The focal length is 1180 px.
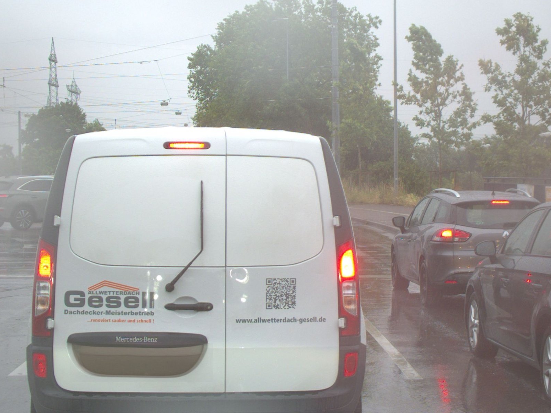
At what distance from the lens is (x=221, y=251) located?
226 inches

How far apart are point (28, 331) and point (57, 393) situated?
33 centimetres

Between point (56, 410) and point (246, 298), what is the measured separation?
1.06 meters

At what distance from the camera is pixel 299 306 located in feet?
19.1

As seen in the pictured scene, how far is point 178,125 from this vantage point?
5778mm

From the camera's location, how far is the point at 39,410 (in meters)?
5.72

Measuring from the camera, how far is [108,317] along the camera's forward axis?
5.78 m

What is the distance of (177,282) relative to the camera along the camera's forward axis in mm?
5786

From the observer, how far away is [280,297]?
578cm

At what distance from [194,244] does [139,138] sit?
1.97ft

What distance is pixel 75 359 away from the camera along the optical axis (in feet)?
18.9

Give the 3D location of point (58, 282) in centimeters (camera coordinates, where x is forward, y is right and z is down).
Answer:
(580, -107, 37)

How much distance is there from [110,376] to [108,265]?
0.54m

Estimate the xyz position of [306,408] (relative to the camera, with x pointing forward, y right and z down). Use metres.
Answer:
(5.74, 0.15, 0.97)

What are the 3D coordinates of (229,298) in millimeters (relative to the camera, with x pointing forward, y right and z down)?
(5783, -226, 450)

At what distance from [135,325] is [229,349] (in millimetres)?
474

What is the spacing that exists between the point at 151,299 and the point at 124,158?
72 centimetres

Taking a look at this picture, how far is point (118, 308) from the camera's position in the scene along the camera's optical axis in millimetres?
5780
